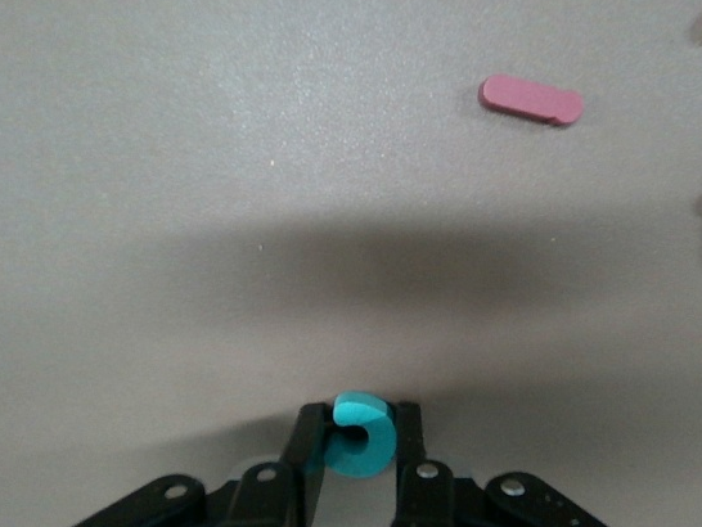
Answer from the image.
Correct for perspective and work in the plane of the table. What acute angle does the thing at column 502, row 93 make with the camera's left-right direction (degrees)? 12
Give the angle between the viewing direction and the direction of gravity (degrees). 10
